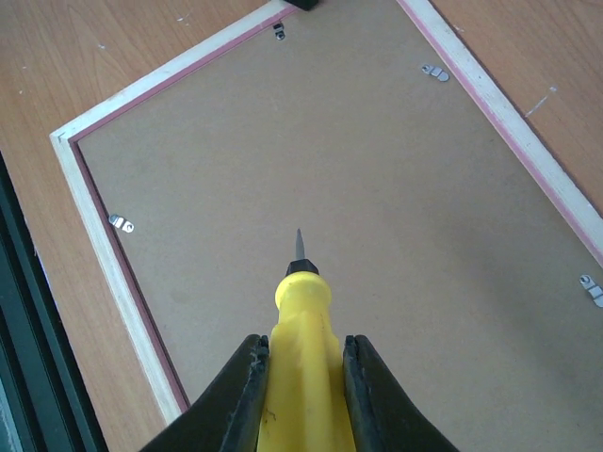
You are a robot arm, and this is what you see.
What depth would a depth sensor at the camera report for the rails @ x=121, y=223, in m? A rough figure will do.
Seen from the camera, the rails @ x=121, y=223 lies at a depth of 0.31 meters.

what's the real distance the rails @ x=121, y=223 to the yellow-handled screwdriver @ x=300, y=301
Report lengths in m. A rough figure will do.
distance from the rails @ x=121, y=223 to the yellow-handled screwdriver @ x=300, y=301 is roughly 0.25 meters

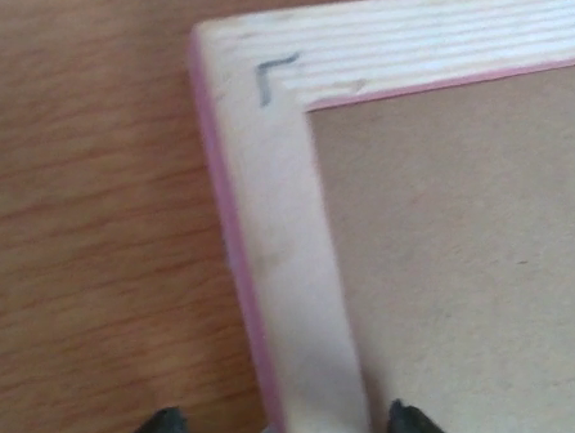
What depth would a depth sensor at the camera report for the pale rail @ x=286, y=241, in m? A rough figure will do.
Seen from the camera, the pale rail @ x=286, y=241 lies at a depth of 0.08 meters.

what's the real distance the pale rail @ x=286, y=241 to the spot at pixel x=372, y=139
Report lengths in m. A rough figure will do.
distance from the pale rail @ x=286, y=241 to the spot at pixel x=372, y=139 is roughly 0.03 meters

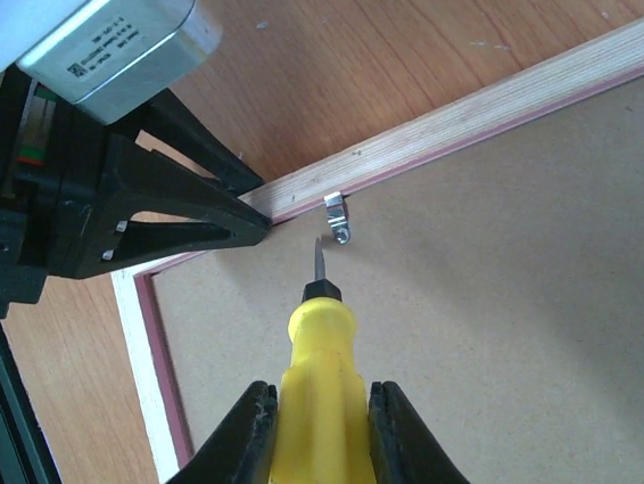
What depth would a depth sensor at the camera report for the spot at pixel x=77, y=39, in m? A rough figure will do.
Seen from the camera, the spot at pixel x=77, y=39 lies at a depth of 0.09 meters.

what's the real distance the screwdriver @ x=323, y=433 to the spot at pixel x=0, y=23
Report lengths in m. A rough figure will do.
distance from the screwdriver @ x=323, y=433 to the spot at pixel x=0, y=23 is roughly 0.11 meters

